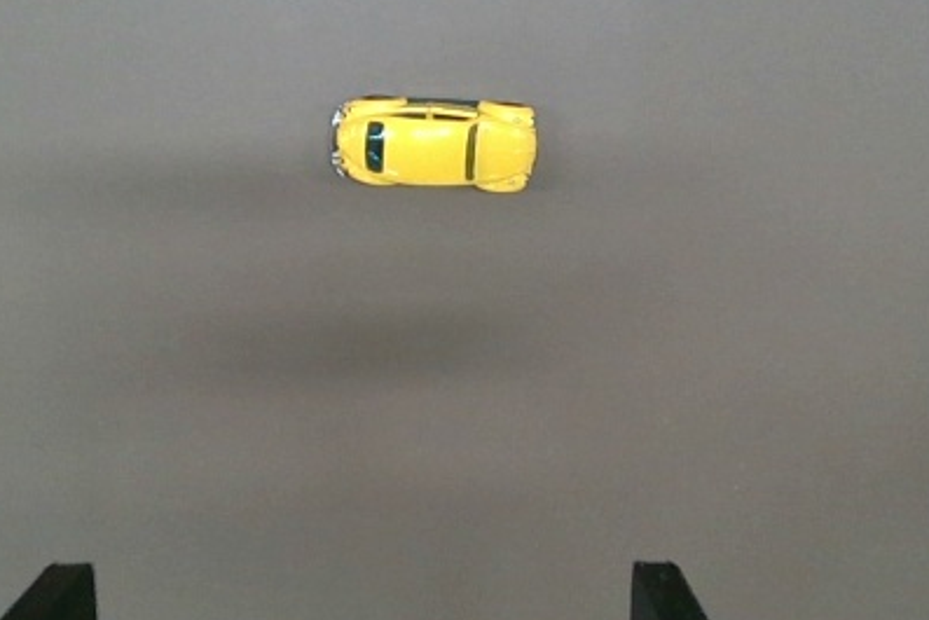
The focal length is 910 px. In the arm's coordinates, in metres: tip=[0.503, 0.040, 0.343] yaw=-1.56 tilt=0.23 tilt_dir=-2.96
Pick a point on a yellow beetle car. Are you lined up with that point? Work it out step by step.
Yellow beetle car: at (394, 141)
Going straight down, the gripper lands at: (376, 166)
Gap right in the image ≈ 0.009 m
Gap up in the image ≈ 0.013 m
Image right, in the arm's axes = (cos(yaw), sin(yaw)) = (cos(-1.56), sin(-1.56)) = (0.011, -1.000)
Image up, in the arm's axes = (-sin(yaw), cos(yaw)) = (1.000, 0.011)
Move = gap right × image right + gap up × image up = 0.009 × (0.011, -1.000) + 0.013 × (1.000, 0.011) = (0.013, -0.009) m
New position = tip + move = (0.503, 0.040) + (0.013, -0.009) = (0.516, 0.031) m
Length of the move = √(0.013² + (-0.009)²) = 0.016 m
Lined up (within 0.02 m)? 0.016 < 0.02, so yes
